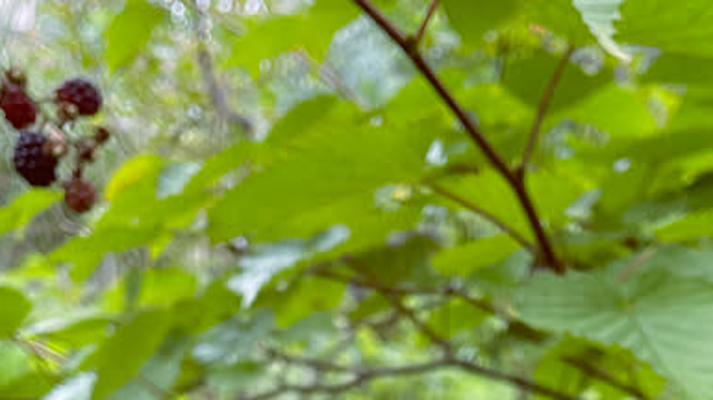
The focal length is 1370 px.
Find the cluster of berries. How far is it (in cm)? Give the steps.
Location: (54, 136)
Edge pixels: (15, 69), (87, 212)
Span in the image = sqrt((87 - 15)**2 + (212 - 69)**2) = 160 px
Physical span ~ 4.8 cm
Depth = focal length * physical span / span in the image = 1370 * 4.8 / 160 = 41.1 cm
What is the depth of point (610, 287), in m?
0.45
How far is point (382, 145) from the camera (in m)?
0.42
